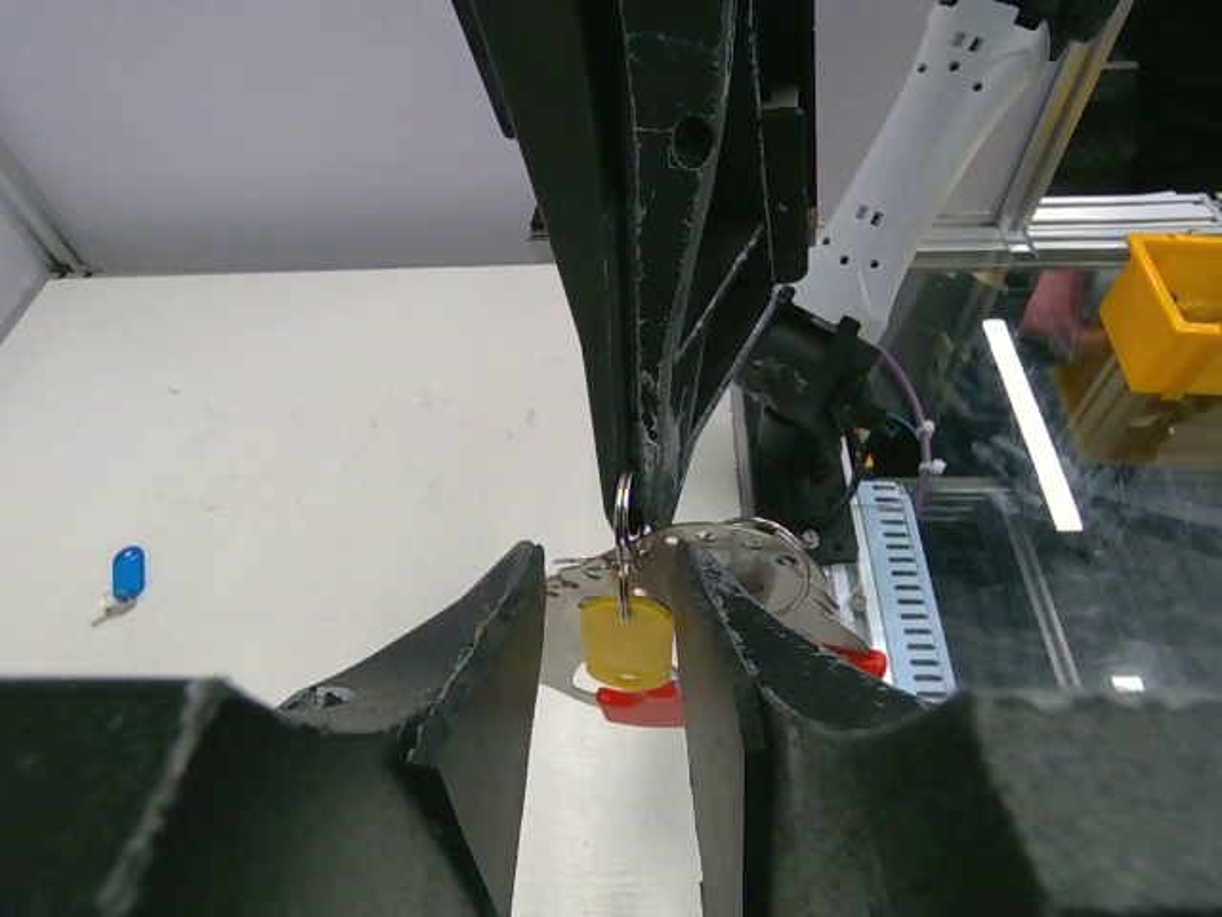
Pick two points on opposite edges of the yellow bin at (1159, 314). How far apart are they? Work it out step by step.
Actual span ≈ 12.9 cm
Edge pixels: (1160, 235), (1160, 394)
Span in the image = 394 − 235 = 159 px
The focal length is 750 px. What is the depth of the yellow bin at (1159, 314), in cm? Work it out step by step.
Depth = focal length × actual span ÷ span in the image = 750 × 12.9 ÷ 159 = 60.8 cm
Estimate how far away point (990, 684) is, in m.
0.473
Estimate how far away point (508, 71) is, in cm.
14.4
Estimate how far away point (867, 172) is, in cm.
44.7
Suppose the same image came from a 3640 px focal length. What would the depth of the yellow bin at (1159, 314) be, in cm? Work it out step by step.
Depth = focal length × actual span ÷ span in the image = 3640 × 12.9 ÷ 159 = 295.3 cm
